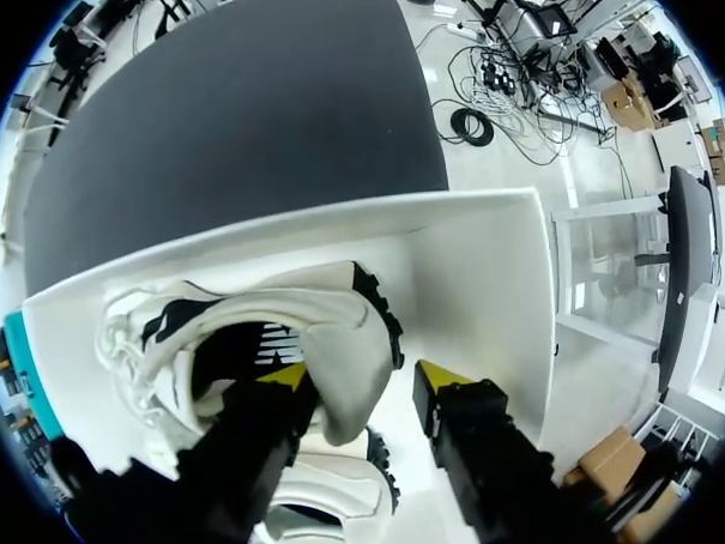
range to the surface at (173, 279):
18.3 cm
range to the surface at (428, 174):
18.8 cm
range to the surface at (259, 84):
17.7 cm
